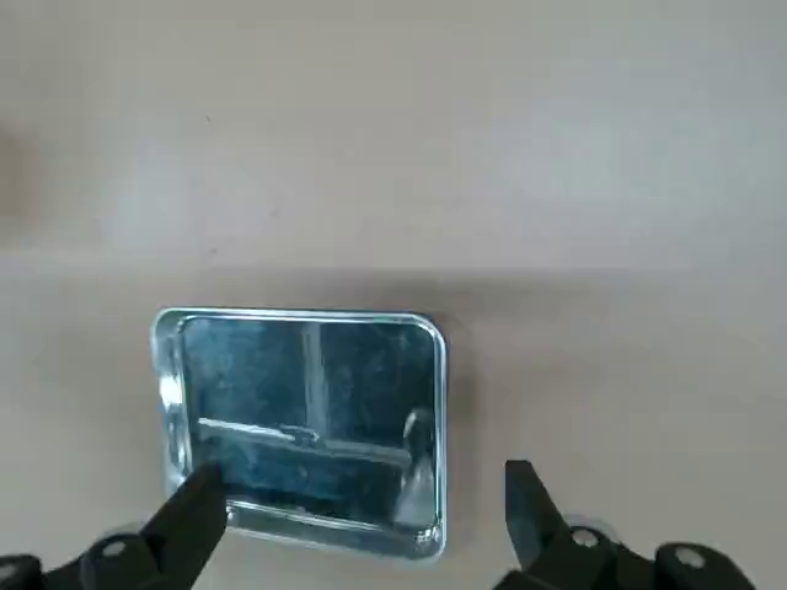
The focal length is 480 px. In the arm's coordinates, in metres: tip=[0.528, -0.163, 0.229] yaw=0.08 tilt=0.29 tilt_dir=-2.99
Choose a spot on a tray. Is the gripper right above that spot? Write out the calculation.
Tray: pixel (301, 417)
Going straight down, the gripper lands at: (467, 329)
Error right in the picture: about -0.141 m
Error up in the picture: about -0.084 m
Picture right, in the arm's axes = (cos(yaw), sin(yaw)) = (cos(0.08), sin(0.08)) = (0.997, 0.080)
Picture up, in the arm's axes = (-sin(yaw), cos(yaw)) = (-0.080, 0.997)
Move = error right * picture right + error up * picture up = -0.141 * (0.997, 0.080) + (-0.084) * (-0.080, 0.997) = (-0.134, -0.095) m
New position = tip + move = (0.528, -0.163) + (-0.134, -0.095) = (0.394, -0.258) m
Length of the move = sqrt((-0.134)^2 + (-0.095)^2) = 0.164 m
Lined up (within 0.02 m)? 0.164 >= 0.02, so no
